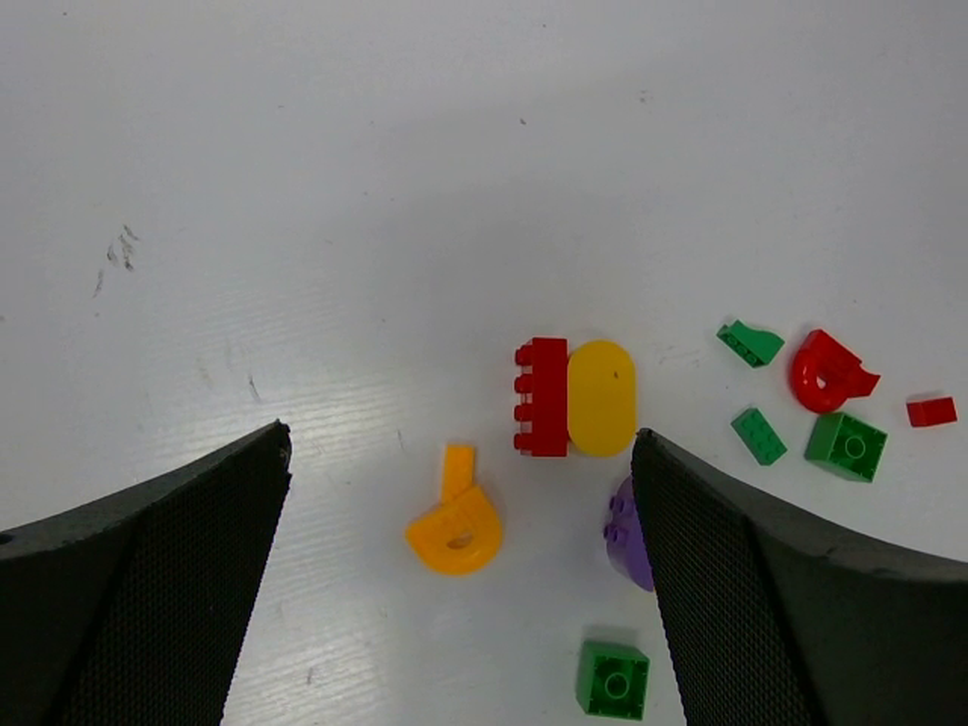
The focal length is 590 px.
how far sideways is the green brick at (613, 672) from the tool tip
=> right 7.6 cm
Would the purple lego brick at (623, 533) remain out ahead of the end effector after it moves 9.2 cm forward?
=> no
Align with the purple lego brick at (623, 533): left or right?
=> right
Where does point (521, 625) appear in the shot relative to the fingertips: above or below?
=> below
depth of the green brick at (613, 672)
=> 31.3 cm
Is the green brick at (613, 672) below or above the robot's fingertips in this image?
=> below
